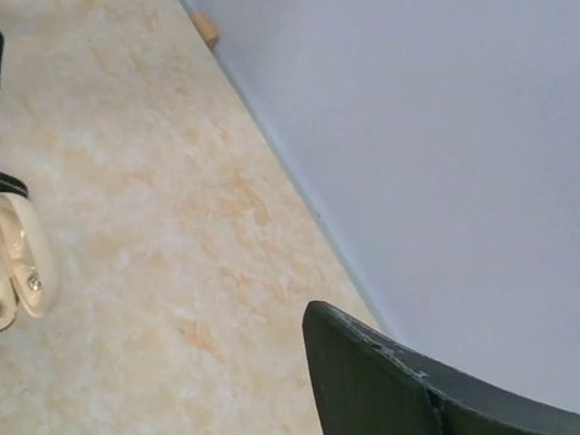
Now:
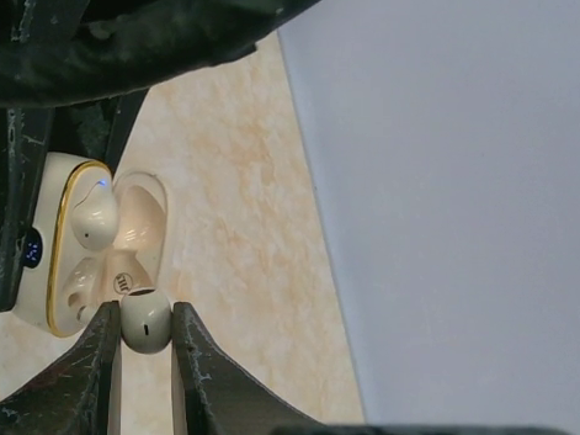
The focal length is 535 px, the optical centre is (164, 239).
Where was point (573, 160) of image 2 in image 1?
[519, 116]
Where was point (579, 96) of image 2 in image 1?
[500, 60]
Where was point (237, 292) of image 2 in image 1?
[258, 327]
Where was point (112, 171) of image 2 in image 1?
moved
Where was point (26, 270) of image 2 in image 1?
moved
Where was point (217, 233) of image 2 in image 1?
[224, 280]
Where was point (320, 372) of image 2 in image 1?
hidden
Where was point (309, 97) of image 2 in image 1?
[285, 139]
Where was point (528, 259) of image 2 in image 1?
[521, 217]
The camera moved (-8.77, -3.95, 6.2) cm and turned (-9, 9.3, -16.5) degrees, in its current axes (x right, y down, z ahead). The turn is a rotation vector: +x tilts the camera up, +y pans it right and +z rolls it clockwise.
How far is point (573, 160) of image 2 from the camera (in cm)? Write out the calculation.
Same point in image 1: (519, 116)
Lens distortion: too large to triangulate
Estimated depth ≈ 49.7 cm
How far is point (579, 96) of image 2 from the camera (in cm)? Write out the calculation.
Same point in image 1: (500, 60)
Lens distortion: too large to triangulate
Estimated depth ≈ 48.7 cm
